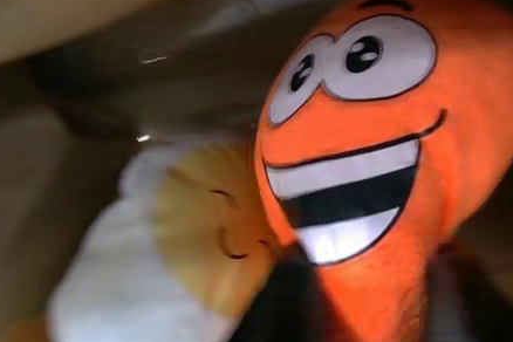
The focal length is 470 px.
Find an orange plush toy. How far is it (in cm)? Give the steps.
Pixel: (402, 109)
Opposite edges: (256, 151), (453, 232)
Apparent size = sqrt((453 - 256)^2 + (232 - 151)^2) = 213 px
Actual size: about 4.3 cm
Distance = focal length * actual size / apparent size = 470 * 4.3 / 213 = 9.5 cm
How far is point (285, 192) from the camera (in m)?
0.092
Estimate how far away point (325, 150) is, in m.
0.092
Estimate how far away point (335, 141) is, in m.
0.091
